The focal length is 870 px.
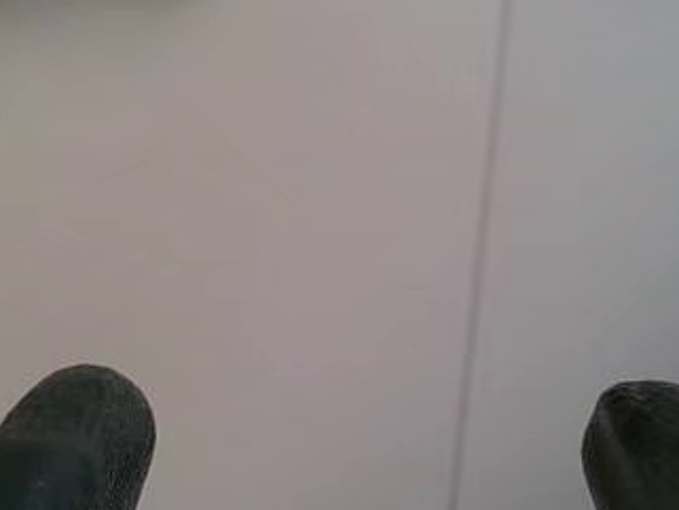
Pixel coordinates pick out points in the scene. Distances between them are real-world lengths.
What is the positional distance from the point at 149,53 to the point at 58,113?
0.176ft

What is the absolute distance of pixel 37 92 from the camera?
0.413 m

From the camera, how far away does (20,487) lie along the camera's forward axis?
0.067 meters

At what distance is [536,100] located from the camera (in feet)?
1.703

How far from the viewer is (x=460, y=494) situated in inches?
30.79

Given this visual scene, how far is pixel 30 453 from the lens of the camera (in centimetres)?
7.3

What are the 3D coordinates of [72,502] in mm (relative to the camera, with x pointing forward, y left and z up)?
(70, 22, -21)

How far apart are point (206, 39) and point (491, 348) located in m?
0.339

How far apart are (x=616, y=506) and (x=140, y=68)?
370 millimetres

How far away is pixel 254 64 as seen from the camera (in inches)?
17.44

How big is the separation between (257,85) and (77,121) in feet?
0.304

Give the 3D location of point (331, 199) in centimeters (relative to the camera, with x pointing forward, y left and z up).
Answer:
(51.9, 0.6, 3.2)

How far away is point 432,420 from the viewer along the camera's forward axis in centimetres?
69.3

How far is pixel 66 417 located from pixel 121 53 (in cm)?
35.7

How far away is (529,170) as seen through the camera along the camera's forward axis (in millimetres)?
553

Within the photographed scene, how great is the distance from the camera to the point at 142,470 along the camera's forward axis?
0.098 meters

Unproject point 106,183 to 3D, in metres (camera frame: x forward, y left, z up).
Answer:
(0.460, 0.125, 0.038)
